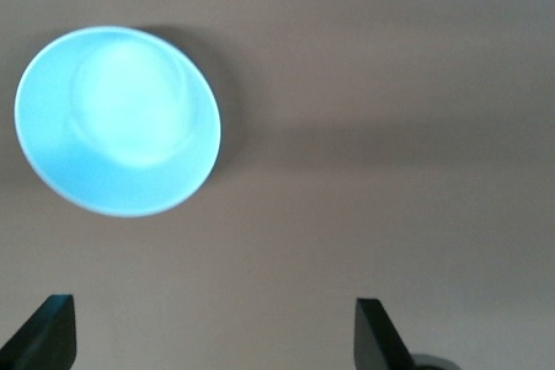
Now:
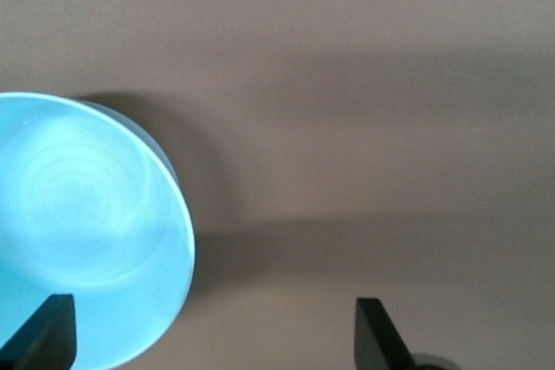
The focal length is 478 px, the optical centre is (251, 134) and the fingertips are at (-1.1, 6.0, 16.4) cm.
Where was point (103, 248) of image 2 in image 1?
[150, 136]
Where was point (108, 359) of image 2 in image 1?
[152, 207]
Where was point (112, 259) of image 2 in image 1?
[156, 144]
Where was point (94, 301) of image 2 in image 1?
[141, 175]
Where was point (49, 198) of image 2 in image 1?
[114, 100]
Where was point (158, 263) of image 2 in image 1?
[190, 148]
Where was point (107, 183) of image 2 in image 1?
[155, 90]
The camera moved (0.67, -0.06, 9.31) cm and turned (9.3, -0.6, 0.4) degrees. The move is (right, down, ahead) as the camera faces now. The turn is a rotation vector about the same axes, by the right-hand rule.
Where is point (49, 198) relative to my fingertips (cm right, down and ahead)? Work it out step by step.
Match in image 1: (114, 100)
Lens distortion: small
With the camera's turn undone = (114, 100) rotated by (-9.3, 0.6, -0.4) degrees = (119, 179)
Shift in x = 119 - 49 = 70 px
Pixels from centre = 119 - 251 = -132 px
Depth = (focal length × move right - pixels from centre × move ahead) / shift = (478 × 0.67 - (-132) × 9.31) / 70 = (320.26 - (-1228.92)) / 70 = 1549.18 / 70 = 22.1 cm
Right of the camera = (x - centre x) × depth / focal length = (49 - 251) × 22.1 / 478 = -9.3 cm
Down from the camera = (y - centre y) × depth / focal length = (198 - 134) × 22.1 / 478 = 3.0 cm
From the fingertips = (right, down, depth) - fingertips = (-9.3, 3.0, 22.1) - (-1.1, 6.0, 16.4) = (-8.2, -3.0, 5.7) cm
Between the fingers? no
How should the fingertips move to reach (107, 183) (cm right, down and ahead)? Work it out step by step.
Match in image 1: (155, 90)
Lens distortion: small
With the camera's turn undone = (155, 90) rotated by (-9.3, 0.6, -0.4) degrees = (160, 168)
Shift in x = 160 - 107 = 53 px
Pixels from centre = 160 - 251 = -91 px
Depth = (focal length × move right - pixels from centre × move ahead) / shift = (478 × 0.67 - (-91) × 9.31) / 53 = (320.26 - (-847.21)) / 53 = 1167.47 / 53 = 22.0 cm
Right of the camera = (x - centre x) × depth / focal length = (107 - 251) × 22.0 / 478 = -6.6 cm
Down from the camera = (y - centre y) × depth / focal length = (183 - 134) × 22.0 / 478 = 2.3 cm
From the fingertips = (right, down, depth) - fingertips = (-6.6, 2.3, 22.0) - (-1.1, 6.0, 16.4) = (-5.5, -3.7, 5.6) cm
Between the fingers? no
